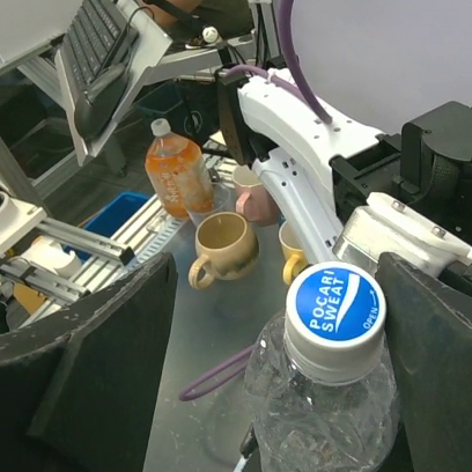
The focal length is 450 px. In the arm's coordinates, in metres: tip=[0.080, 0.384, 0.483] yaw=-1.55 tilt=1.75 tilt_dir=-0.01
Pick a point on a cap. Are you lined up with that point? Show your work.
Cap: pixel (334, 316)
Where the gripper would land if lowered vertically: (288, 331)
Offset right in the image ≈ 0.018 m
Offset up in the image ≈ -0.024 m (measured in the arm's xy plane; from this camera angle, the point appears above the landing spot)
Image right, in the arm's axes = (cos(yaw), sin(yaw)) = (cos(-1.55), sin(-1.55)) = (0.021, -1.000)
Image up, in the arm's axes = (-sin(yaw), cos(yaw)) = (1.000, 0.021)
Move = offset right × image right + offset up × image up = 0.018 × (0.021, -1.000) + (-0.024) × (1.000, 0.021) = (-0.024, -0.019) m
New position = tip + move = (0.080, 0.384) + (-0.024, -0.019) = (0.056, 0.365) m
Length of the move = √((-0.024)² + (-0.019)²) = 0.031 m
Lined up (within 0.02 m)? 0.031 ≥ 0.02, so no
